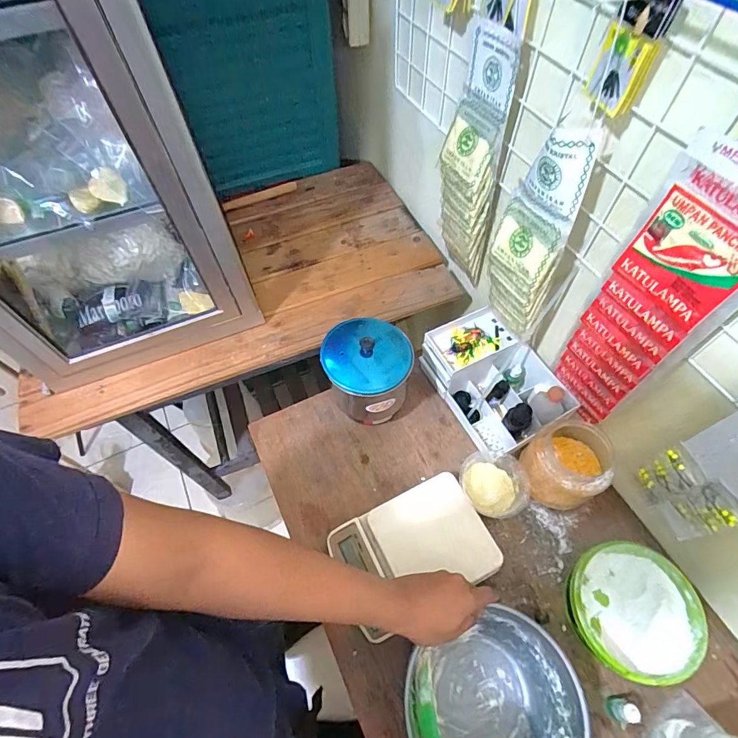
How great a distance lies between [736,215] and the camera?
1.114 ft

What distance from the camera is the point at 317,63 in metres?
0.807

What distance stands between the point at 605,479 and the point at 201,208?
678 millimetres

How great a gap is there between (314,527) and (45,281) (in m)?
0.575

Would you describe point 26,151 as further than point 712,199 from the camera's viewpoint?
Yes

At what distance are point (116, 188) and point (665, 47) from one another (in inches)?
23.53

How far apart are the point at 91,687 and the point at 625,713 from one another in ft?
1.882

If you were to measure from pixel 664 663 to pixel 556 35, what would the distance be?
741 millimetres

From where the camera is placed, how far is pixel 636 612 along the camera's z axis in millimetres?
566

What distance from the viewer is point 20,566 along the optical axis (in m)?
0.225

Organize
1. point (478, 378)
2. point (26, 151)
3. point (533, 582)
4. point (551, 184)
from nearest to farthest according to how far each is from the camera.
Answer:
point (551, 184) → point (26, 151) → point (533, 582) → point (478, 378)

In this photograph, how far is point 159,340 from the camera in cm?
68.6

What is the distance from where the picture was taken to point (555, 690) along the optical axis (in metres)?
0.505

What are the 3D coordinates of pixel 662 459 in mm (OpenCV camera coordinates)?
(368, 113, 529)

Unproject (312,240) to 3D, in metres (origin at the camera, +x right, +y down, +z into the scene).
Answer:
(-0.116, -0.260, 0.855)

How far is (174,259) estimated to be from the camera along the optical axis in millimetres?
705

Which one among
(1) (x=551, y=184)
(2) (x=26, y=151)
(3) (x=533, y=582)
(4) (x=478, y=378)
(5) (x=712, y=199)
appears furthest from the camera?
(4) (x=478, y=378)

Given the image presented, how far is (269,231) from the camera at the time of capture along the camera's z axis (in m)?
0.879

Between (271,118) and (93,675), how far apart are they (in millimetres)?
905

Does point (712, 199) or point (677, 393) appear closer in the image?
point (712, 199)

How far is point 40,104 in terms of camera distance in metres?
0.556

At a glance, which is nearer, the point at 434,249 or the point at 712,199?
the point at 712,199

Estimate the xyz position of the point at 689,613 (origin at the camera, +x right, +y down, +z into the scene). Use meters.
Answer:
(0.412, 0.313, 0.541)
